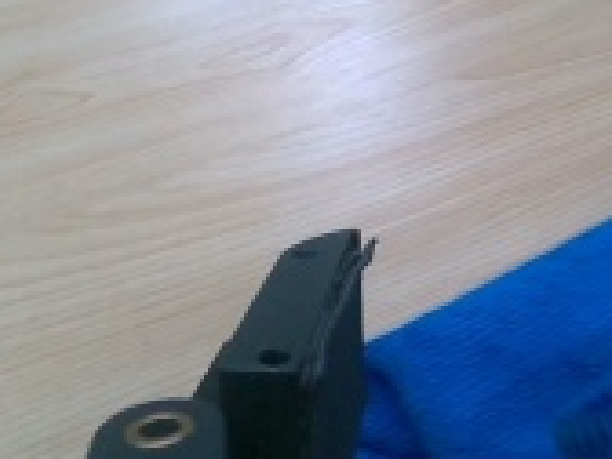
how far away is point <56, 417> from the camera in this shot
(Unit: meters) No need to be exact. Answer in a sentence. From the viewpoint of this photo, point <56, 417> is 0.19 meters away.
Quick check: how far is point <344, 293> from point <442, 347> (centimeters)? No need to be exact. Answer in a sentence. The vector from point <344, 293> to point <442, 347> has a length of 9 centimeters.
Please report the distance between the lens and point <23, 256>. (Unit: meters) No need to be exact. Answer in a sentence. Relative to the camera, point <23, 256> sits at a depth of 0.22 meters.
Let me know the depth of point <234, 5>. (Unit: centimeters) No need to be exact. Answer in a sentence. Point <234, 5> is at a depth of 31 centimeters.
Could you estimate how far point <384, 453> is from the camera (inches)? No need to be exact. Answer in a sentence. The z-distance from the camera to point <384, 453> is 7 inches.
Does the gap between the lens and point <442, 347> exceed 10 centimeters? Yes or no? Yes.
